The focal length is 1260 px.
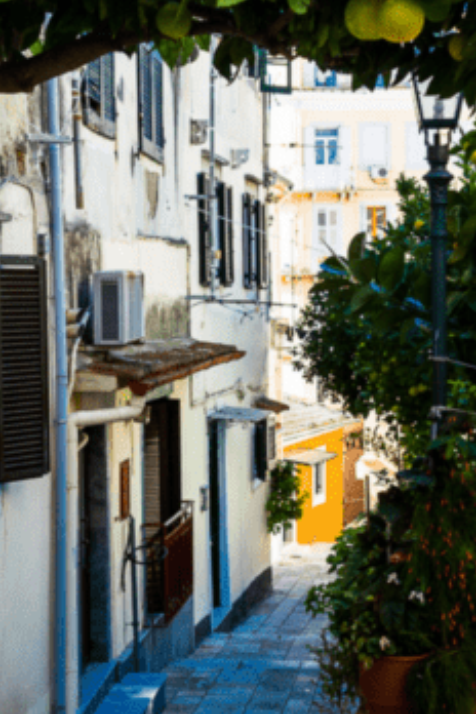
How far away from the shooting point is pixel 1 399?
8.07 metres

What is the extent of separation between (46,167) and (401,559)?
5.04 m

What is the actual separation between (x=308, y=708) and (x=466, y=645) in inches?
221

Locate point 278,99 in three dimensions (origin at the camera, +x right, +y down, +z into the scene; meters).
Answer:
(1.01, -6.48, 31.76)

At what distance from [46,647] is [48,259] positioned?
2.98 metres

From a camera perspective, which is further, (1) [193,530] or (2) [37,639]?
(1) [193,530]

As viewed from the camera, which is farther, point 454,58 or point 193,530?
point 193,530

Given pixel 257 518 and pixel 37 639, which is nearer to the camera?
pixel 37 639

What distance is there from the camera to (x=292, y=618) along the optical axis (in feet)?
60.8

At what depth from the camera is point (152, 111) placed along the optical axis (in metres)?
13.6

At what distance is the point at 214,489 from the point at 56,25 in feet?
46.9

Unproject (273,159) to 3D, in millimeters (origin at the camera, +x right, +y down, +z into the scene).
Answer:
(946, -5212, 33188)

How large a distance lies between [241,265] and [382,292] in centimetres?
1321

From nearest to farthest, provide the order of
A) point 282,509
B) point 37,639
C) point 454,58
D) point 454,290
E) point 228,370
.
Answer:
point 454,58 → point 454,290 → point 37,639 → point 228,370 → point 282,509

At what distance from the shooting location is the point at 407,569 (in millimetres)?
5806

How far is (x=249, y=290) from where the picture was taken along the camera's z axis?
2024 cm

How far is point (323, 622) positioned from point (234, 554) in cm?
185

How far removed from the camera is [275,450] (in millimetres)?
22906

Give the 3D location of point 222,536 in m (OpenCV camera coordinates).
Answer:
(-0.22, 2.56, 17.85)

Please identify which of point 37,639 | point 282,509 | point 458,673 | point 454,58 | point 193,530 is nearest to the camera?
point 454,58

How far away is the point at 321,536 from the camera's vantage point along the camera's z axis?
108ft

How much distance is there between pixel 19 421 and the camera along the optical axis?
326 inches

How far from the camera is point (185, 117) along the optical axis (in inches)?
615
